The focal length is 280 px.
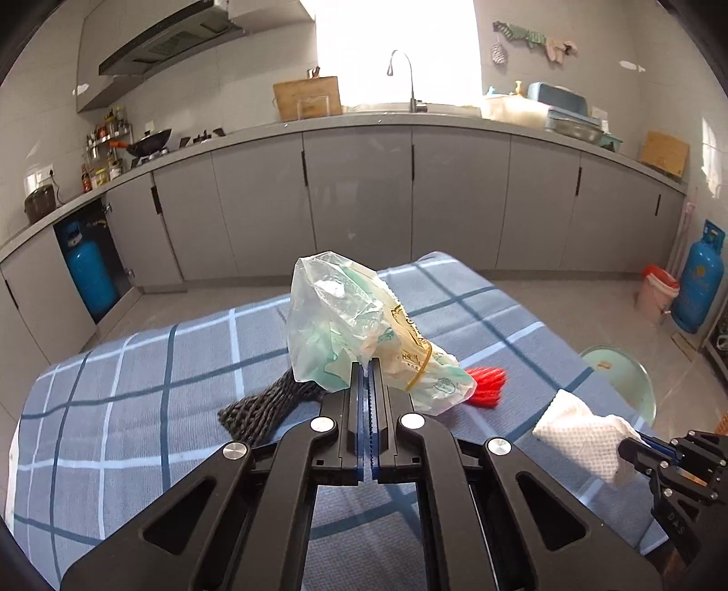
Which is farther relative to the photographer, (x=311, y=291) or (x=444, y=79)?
(x=444, y=79)

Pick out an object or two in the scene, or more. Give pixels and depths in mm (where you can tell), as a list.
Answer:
- range hood (168, 41)
- long curved counter (409, 118): 892 mm
- wok (150, 144): 1087 mm

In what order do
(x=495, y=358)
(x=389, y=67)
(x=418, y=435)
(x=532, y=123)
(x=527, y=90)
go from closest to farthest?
1. (x=418, y=435)
2. (x=495, y=358)
3. (x=532, y=123)
4. (x=389, y=67)
5. (x=527, y=90)

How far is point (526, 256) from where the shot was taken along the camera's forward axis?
1204 mm

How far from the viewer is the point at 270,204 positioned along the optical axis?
3.693ft

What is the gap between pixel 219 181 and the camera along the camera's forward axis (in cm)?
105.8

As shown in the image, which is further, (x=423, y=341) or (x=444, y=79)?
(x=444, y=79)

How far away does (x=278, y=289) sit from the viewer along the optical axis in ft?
4.443

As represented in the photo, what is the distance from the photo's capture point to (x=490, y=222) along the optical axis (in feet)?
3.686

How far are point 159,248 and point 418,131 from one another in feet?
4.631

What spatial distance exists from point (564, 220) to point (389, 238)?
0.889 m

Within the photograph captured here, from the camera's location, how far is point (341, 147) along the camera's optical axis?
0.980 metres

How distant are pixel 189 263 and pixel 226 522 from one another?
155.5 cm

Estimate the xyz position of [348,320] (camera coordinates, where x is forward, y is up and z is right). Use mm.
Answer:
(127, -10, -5)

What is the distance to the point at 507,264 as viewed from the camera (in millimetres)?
1243

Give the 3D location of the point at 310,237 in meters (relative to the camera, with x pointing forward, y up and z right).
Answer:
(1.212, 0.273, -0.218)

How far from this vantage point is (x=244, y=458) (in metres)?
0.062

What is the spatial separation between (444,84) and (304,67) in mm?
801
